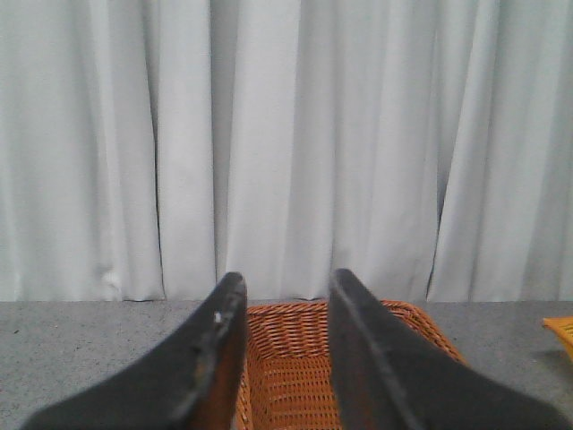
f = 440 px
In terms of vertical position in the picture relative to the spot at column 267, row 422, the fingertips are further up.
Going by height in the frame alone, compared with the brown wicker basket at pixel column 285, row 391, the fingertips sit higher.
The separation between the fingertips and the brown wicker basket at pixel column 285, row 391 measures 419 mm.
